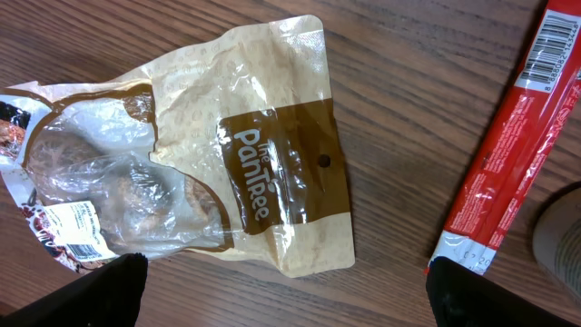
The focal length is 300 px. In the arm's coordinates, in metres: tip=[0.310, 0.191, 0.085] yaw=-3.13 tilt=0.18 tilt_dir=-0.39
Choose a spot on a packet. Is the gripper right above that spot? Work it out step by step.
Packet: pixel (543, 94)
Going straight down, the gripper lands at: (311, 176)
Offset right in the image ≈ 0.107 m
Offset up in the image ≈ 0.049 m
Image right, in the arm's axes = (cos(yaw), sin(yaw)) = (cos(-3.13), sin(-3.13)) = (-1.000, -0.012)
Image up, in the arm's axes = (-sin(yaw), cos(yaw)) = (0.012, -1.000)
Move = offset right × image right + offset up × image up = 0.107 × (-1.000, -0.012) + 0.049 × (0.012, -1.000) = (-0.106, -0.050) m
New position = tip + move = (0.310, 0.191) + (-0.106, -0.050) = (0.204, 0.141) m
Distance to move = √((-0.106)² + (-0.050)²) = 0.117 m
Lined up (within 0.02 m)? 0.117 ≥ 0.02, so no
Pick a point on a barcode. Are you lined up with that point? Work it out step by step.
Barcode: pixel (549, 54)
Going straight down, the gripper lands at: (311, 176)
Offset right in the image ≈ 0.105 m
Offset up in the image ≈ 0.066 m
Image right, in the arm's axes = (cos(yaw), sin(yaw)) = (cos(-3.13), sin(-3.13)) = (-1.000, -0.012)
Image up, in the arm's axes = (-sin(yaw), cos(yaw)) = (0.012, -1.000)
Move = offset right × image right + offset up × image up = 0.105 × (-1.000, -0.012) + 0.066 × (0.012, -1.000) = (-0.104, -0.067) m
New position = tip + move = (0.310, 0.191) + (-0.104, -0.067) = (0.206, 0.124) m
Distance to move = √((-0.104)² + (-0.067)²) = 0.124 m
Lined up (within 0.02 m)? 0.124 ≥ 0.02, so no
